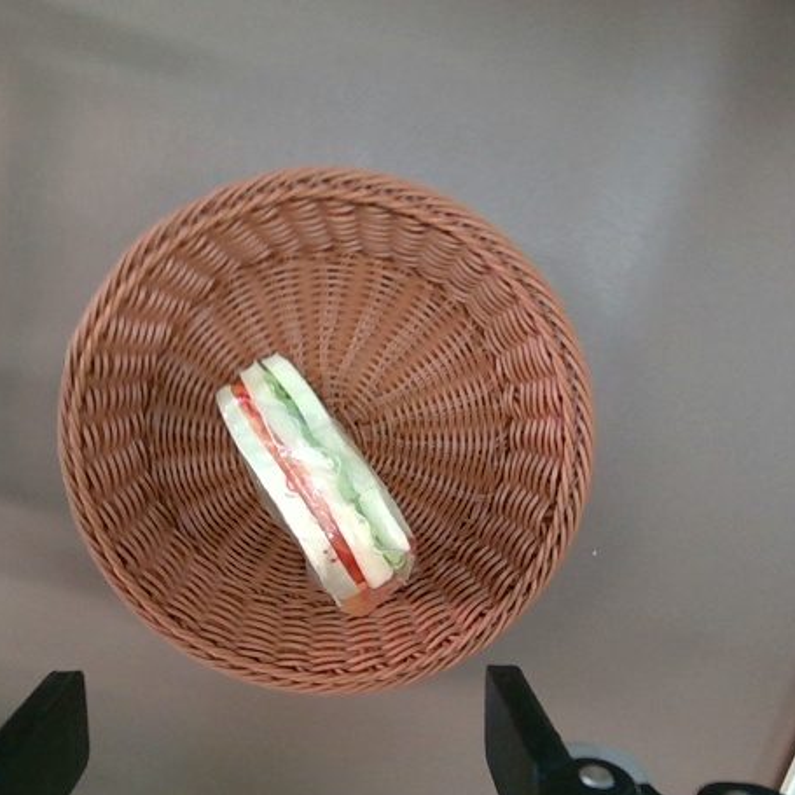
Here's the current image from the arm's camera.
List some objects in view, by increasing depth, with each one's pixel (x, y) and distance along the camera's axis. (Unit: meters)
1. wrapped sandwich: [350, 532]; 0.320 m
2. brown wicker basket: [448, 357]; 0.403 m

